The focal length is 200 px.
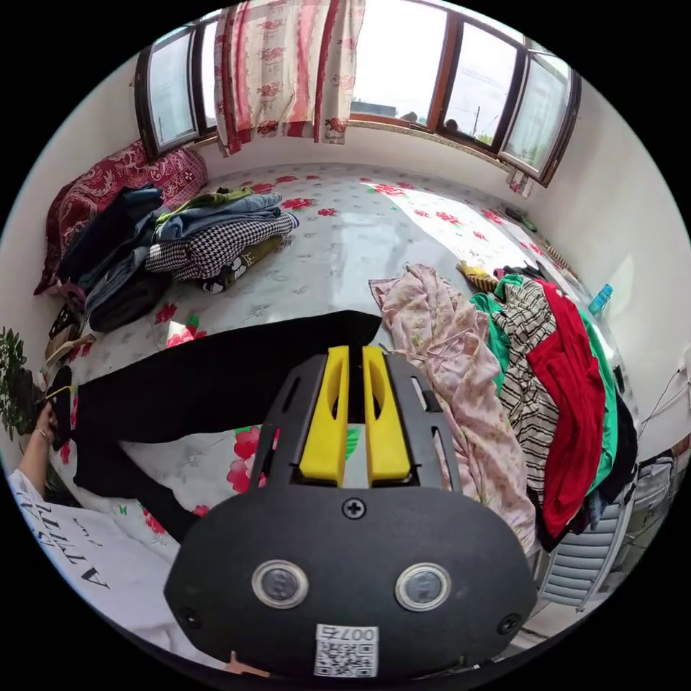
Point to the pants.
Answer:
(216, 381)

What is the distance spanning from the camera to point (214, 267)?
386mm

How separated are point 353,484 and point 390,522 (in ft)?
1.06

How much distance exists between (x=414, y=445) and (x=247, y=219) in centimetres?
57.5

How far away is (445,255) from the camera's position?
0.64 m

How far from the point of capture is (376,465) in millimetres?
60

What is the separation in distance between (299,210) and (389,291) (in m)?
0.59

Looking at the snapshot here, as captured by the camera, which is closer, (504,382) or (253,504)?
(253,504)

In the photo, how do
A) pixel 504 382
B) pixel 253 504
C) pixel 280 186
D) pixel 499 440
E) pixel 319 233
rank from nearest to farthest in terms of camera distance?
pixel 253 504
pixel 499 440
pixel 504 382
pixel 319 233
pixel 280 186

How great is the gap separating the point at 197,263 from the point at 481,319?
0.68 metres

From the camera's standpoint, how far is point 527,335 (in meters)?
0.36

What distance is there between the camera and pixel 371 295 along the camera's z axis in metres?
0.51

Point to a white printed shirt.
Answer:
(79, 533)

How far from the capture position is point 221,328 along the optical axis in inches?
17.19

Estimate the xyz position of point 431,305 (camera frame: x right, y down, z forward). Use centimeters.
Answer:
(20.5, -11.2, 45.7)

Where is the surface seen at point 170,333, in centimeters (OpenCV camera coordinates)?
(-47.3, -4.9, 41.9)

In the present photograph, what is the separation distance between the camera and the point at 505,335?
1.303 ft

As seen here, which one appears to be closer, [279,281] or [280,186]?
[279,281]

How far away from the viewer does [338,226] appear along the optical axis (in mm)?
669
